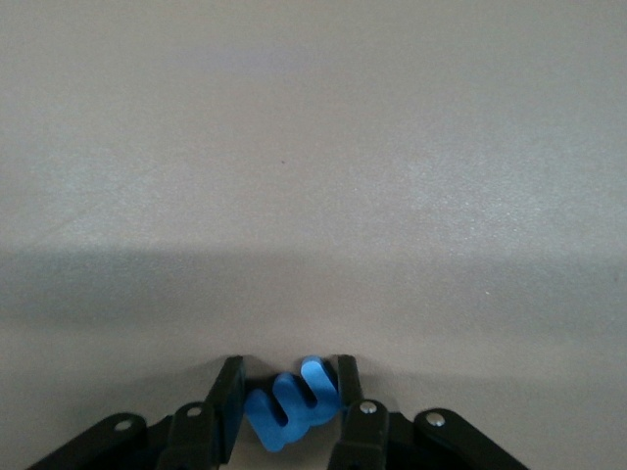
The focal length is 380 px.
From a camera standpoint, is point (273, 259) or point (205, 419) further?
point (273, 259)

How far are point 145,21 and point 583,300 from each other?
223mm

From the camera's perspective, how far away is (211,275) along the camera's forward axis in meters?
0.161

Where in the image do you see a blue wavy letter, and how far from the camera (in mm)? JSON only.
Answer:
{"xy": [293, 401], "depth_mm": 147}

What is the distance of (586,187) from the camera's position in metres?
0.159

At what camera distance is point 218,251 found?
6.35 inches

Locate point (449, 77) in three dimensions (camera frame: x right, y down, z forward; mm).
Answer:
(57, -68, 161)

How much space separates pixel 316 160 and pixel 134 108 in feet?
0.270

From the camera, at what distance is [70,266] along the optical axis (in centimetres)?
16.2

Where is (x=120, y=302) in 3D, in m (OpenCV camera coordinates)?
(-0.083, 0.028, 0.162)

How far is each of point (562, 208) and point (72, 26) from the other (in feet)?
0.741

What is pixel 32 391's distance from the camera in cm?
16.1

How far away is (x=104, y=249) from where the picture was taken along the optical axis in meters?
0.162

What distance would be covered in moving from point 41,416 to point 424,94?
214 mm

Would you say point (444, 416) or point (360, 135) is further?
point (360, 135)

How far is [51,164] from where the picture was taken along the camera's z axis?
6.44 inches

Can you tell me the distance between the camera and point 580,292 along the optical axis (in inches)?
6.23

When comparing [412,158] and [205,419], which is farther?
[412,158]
